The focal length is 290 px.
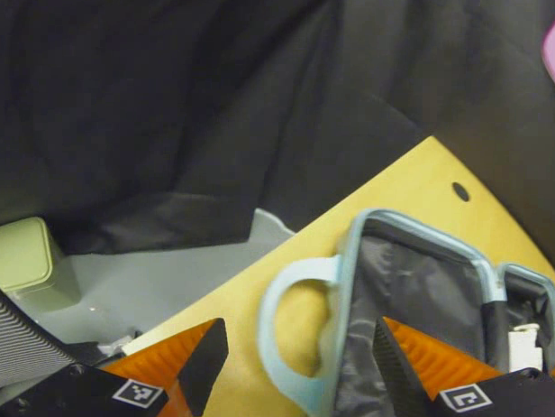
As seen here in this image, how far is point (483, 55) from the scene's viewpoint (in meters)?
0.405

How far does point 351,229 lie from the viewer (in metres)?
0.254

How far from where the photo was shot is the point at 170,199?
0.795m

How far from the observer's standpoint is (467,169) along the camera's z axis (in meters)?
0.590

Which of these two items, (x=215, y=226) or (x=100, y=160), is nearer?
(x=100, y=160)

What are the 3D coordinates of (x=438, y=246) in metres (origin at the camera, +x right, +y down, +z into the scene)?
(0.182, 0.051, 0.290)

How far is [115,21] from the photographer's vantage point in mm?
297

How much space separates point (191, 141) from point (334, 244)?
0.501 m

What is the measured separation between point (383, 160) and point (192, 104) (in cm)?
52.3

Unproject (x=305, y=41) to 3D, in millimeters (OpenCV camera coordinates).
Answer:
(54, -426, 549)

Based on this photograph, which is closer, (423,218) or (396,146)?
(423,218)

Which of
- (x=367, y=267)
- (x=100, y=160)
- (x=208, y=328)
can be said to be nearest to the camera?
(x=208, y=328)

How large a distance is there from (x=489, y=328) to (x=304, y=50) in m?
0.681

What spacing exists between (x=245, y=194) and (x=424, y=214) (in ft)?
1.964

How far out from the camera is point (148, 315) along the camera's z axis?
0.741 m

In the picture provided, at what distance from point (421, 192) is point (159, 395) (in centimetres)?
49.9

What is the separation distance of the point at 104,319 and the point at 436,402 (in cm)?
88.9

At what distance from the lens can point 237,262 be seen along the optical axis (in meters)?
0.964

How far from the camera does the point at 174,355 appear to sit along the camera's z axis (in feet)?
0.322

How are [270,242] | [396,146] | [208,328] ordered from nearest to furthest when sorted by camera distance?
1. [208,328]
2. [396,146]
3. [270,242]

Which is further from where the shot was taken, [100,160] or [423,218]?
[100,160]

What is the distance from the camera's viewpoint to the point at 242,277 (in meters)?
0.262

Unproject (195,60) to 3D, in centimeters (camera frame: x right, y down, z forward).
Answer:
(-16.3, -31.8, 46.9)
